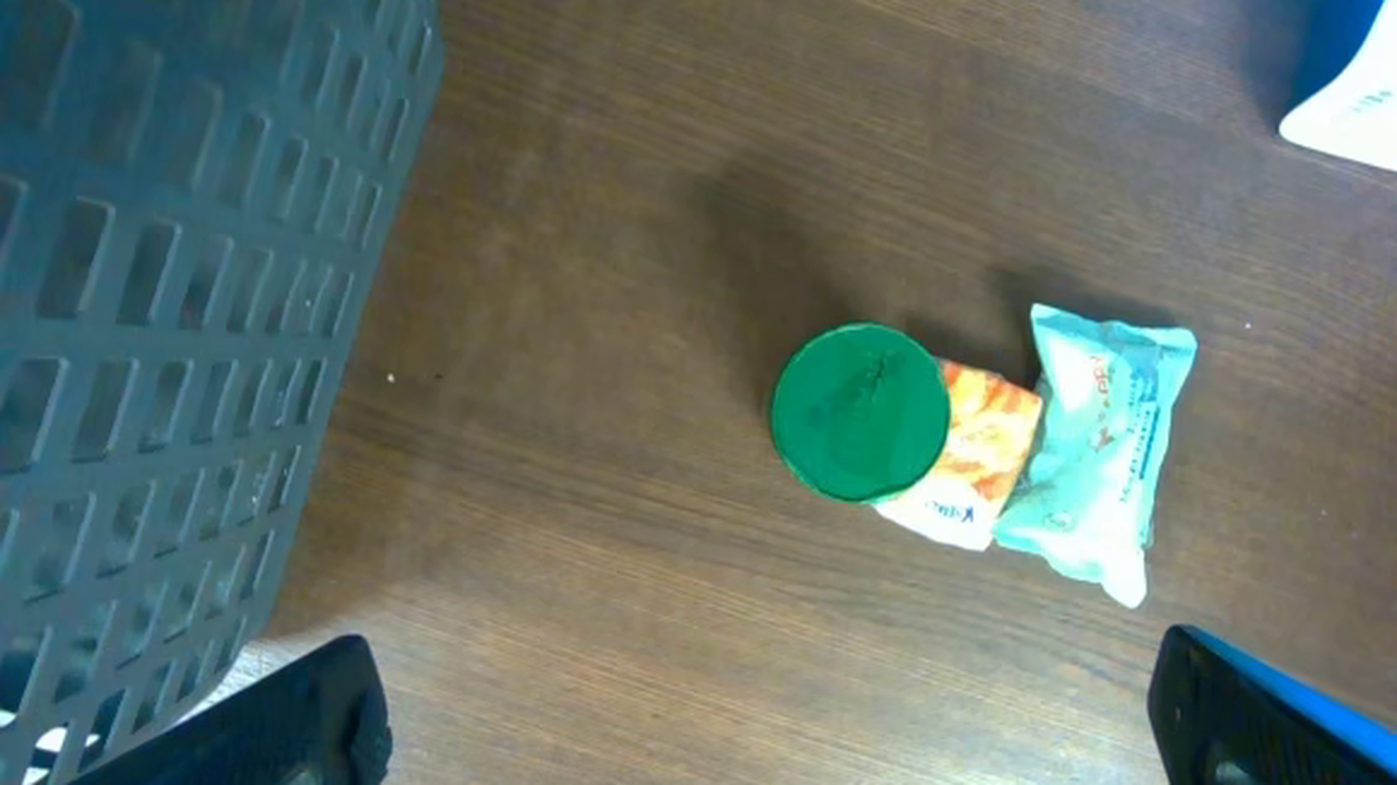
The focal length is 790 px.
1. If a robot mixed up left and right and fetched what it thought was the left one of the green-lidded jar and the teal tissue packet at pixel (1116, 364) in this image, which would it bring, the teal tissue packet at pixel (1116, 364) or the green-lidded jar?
The teal tissue packet.
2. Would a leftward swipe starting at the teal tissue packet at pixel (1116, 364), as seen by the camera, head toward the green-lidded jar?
Yes.
